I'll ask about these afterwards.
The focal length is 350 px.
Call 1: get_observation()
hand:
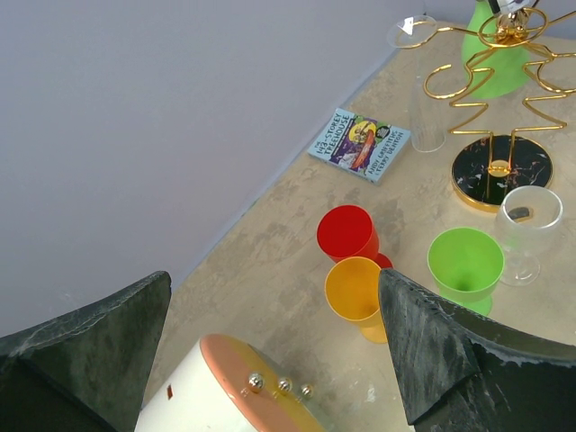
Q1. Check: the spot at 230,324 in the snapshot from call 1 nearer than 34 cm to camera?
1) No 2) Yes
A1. 1

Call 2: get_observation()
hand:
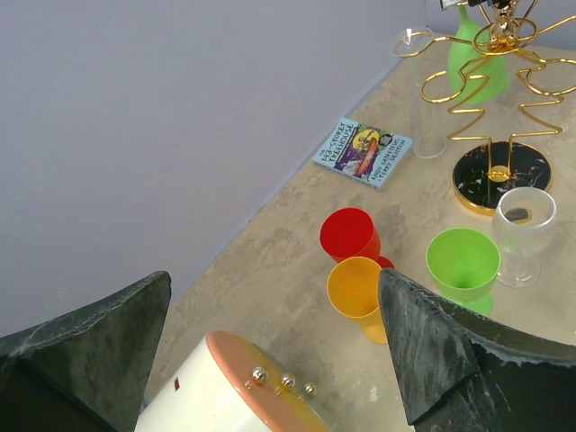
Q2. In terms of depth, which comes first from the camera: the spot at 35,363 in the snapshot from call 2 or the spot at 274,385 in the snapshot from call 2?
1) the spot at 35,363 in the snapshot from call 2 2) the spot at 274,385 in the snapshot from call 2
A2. 1

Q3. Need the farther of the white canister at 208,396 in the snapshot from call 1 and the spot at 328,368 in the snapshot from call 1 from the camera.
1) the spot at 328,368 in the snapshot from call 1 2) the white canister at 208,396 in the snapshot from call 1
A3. 1

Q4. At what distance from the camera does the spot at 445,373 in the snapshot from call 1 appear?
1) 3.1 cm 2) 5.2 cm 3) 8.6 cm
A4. 3

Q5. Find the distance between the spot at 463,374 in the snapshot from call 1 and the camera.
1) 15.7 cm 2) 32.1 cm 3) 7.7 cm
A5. 3

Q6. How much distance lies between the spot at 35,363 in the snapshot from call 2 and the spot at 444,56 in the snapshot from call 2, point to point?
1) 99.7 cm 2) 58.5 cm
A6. 1

